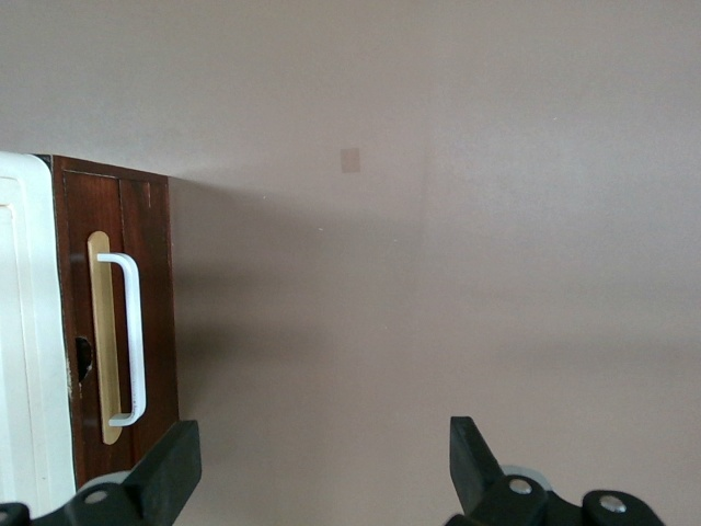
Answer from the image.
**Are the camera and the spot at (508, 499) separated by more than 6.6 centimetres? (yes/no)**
yes

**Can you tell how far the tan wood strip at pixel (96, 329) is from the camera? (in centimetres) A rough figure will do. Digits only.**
39

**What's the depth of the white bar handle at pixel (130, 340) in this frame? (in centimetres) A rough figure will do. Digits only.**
41

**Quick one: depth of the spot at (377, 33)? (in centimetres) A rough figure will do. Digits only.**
51

